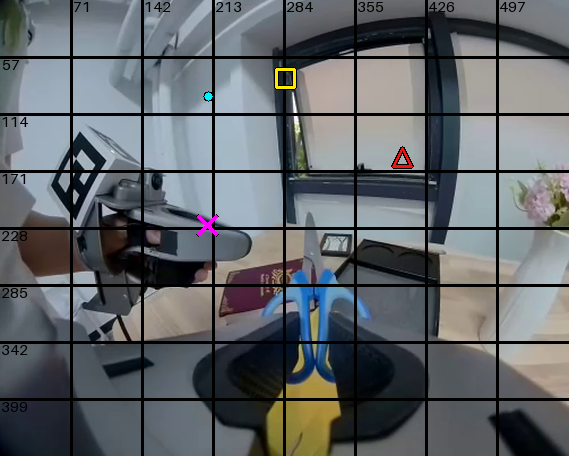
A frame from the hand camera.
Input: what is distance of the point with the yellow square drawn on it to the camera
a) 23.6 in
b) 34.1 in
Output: b) 34.1 in
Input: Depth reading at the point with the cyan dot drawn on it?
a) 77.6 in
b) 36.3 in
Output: b) 36.3 in
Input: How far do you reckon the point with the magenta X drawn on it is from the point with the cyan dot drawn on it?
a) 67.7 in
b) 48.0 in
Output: b) 48.0 in
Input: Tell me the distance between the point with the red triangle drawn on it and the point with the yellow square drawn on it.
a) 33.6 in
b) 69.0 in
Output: a) 33.6 in
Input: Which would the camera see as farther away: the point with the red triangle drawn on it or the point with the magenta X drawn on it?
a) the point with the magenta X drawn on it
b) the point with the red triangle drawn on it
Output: b) the point with the red triangle drawn on it
